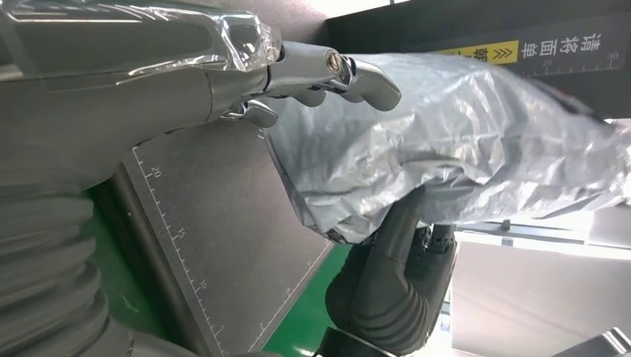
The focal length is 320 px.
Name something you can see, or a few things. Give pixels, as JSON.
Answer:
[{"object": "platform", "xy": [216, 223]}, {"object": "package", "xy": [446, 156]}]

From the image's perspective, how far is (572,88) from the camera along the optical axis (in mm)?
253

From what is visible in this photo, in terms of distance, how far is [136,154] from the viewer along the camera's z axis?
0.610ft

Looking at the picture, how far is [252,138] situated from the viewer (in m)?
0.279
